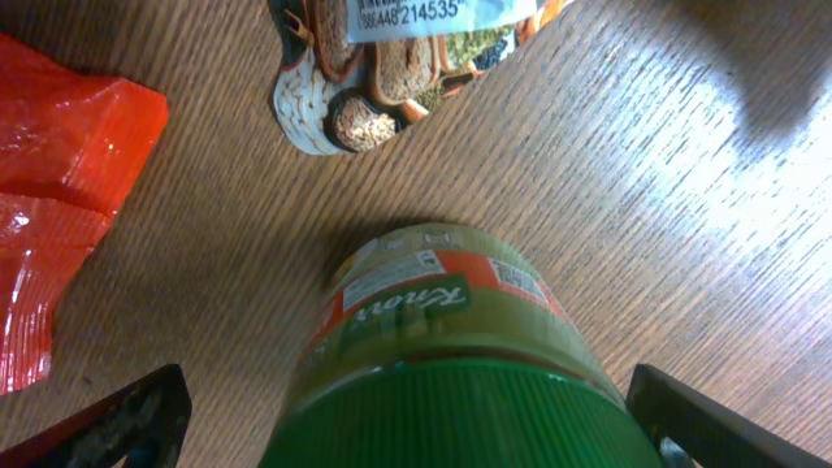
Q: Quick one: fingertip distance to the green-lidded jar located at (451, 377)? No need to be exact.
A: 4 cm.
